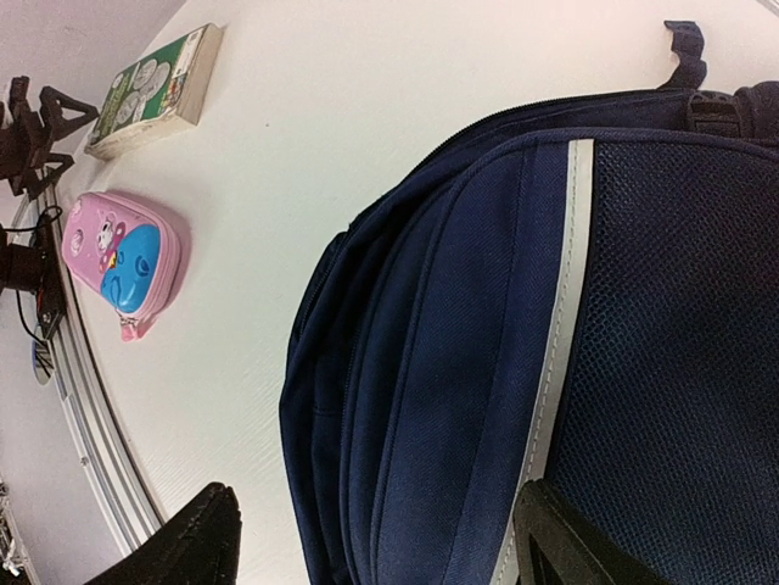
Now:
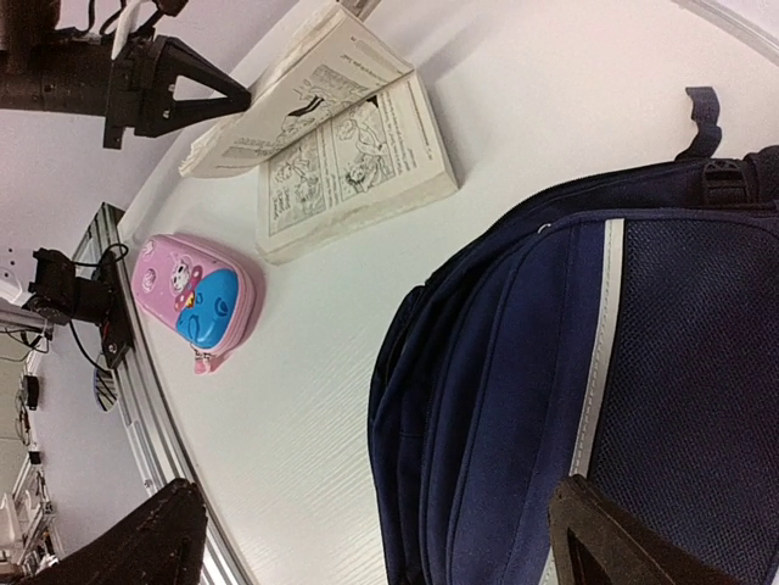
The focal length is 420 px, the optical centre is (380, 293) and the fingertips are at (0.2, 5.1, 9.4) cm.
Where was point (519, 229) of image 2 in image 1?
[459, 158]
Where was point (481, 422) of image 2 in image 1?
[405, 400]
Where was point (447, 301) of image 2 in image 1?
[369, 247]
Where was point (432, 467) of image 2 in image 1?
[352, 452]
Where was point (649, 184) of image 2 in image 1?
[623, 112]
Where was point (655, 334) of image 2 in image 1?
[637, 289]
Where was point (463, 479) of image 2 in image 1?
[385, 472]
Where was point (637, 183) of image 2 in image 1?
[608, 110]
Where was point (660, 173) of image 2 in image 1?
[636, 101]
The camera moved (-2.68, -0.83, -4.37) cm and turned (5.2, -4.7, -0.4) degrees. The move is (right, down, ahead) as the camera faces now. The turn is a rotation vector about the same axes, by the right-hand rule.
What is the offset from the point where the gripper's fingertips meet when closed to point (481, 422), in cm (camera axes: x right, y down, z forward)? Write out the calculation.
Same point in image 1: (405, 400)
Lens distortion: too large to triangulate
Estimated depth ≈ 18.8 cm
Right of the camera ≈ 4.8 cm
Down from the camera ≈ 6.1 cm
From the fingertips = (right, down, depth) − fingertips = (4.8, 6.1, 18.8) − (0.2, 5.1, 9.4) = (4.6, 1.0, 9.4) cm
Would the fingertips close on that exact spot? no
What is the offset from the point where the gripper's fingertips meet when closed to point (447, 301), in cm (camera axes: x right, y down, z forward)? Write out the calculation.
Same point in image 1: (369, 247)
Lens distortion: small
Corrected for the turn = (369, 247) rotated by (-5.2, 4.7, 0.4) degrees = (404, 285)
Disparity in x = 404 − 447 = -43 px
Pixels from centre = 404 − 380 = 24 px
Depth = (focal length × move right − pixels from centre × move ahead) / disparity = (420 × (-2.68) − 24 × (-4.37)) / (-43) = (-1125.6 − (-104.88)) / (-43) = -1020.72 / (-43) = 23.7 cm
Right of the camera = (x − centre x) × depth / focal length = (447 − 380) × 23.7 / 420 = 3.8 cm
Down from the camera = (y − centre y) × depth / focal length = (301 − 293) × 23.7 / 420 = 0.5 cm
From the fingertips = (right, down, depth) − fingertips = (3.8, 0.5, 23.7) − (0.2, 5.1, 9.4) = (3.6, -4.6, 14.3) cm
Would the fingertips close on that exact spot? no
